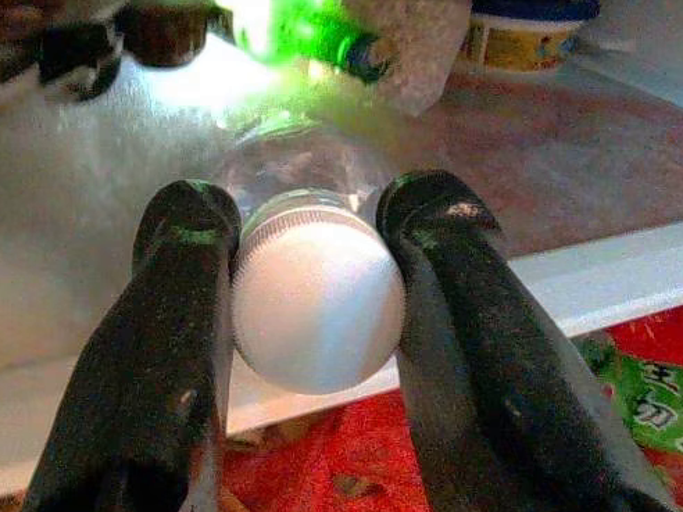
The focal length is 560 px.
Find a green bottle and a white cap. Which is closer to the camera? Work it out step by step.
Green bottle: at (281, 24), depth ≈ 37.9 cm
White cap: at (317, 283), depth ≈ 8.3 cm
Compare the depths: 8.3 < 37.9
Closer: white cap
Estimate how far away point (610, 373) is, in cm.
28.4
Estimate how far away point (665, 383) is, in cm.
28.1
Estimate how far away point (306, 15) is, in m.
0.37
